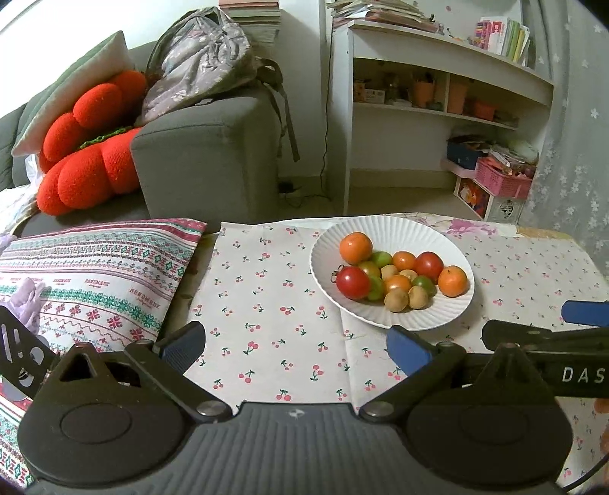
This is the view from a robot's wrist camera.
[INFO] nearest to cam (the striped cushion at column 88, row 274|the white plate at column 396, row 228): striped cushion
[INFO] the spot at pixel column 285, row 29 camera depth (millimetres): 867
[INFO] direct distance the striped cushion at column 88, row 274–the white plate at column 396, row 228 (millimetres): 440
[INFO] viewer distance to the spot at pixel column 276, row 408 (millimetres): 61
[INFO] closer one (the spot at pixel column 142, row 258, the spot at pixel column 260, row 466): spot at pixel column 260, row 466
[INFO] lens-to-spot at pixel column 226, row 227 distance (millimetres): 461
